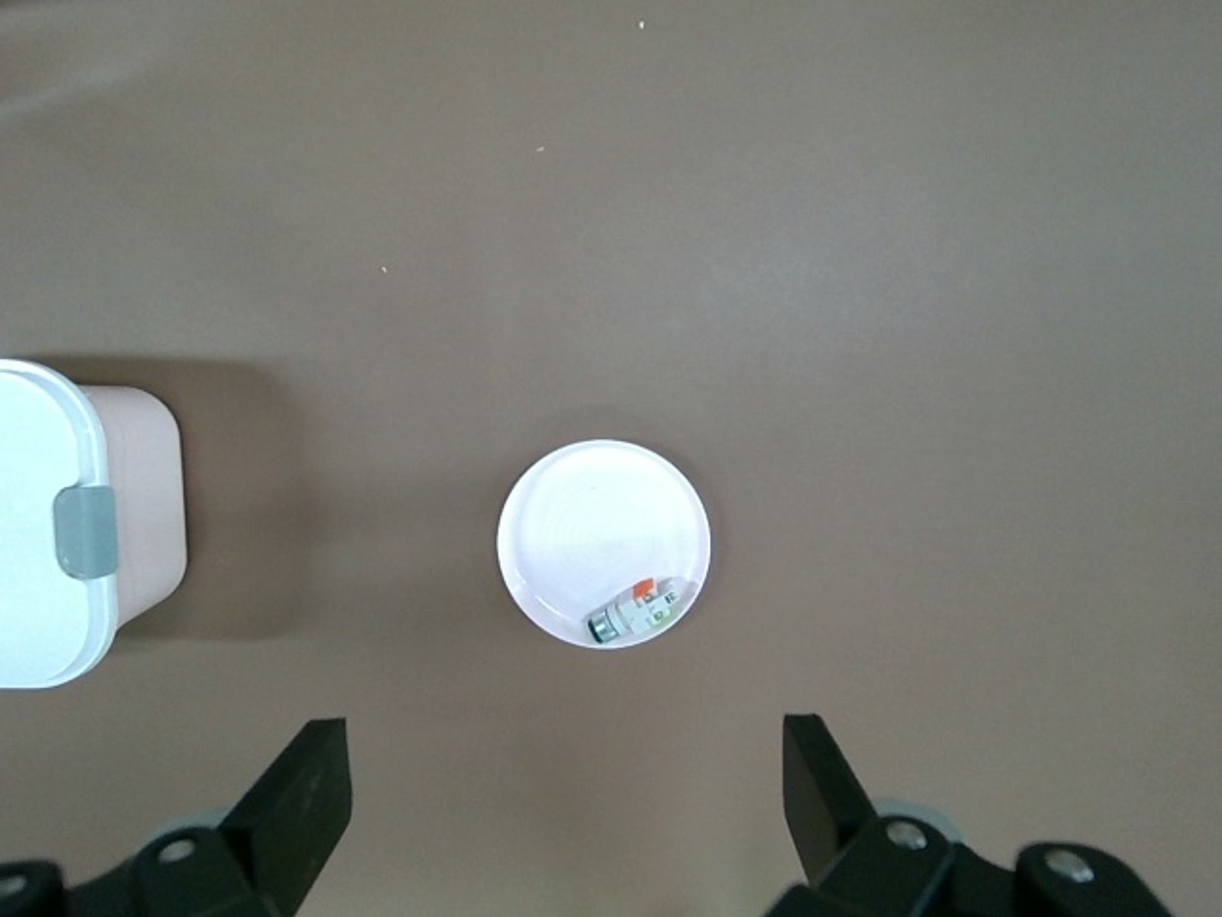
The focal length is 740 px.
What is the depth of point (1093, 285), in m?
0.61
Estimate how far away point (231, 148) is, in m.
0.63
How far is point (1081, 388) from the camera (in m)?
0.62
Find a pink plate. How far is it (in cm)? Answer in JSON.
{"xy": [573, 526], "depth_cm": 65.2}
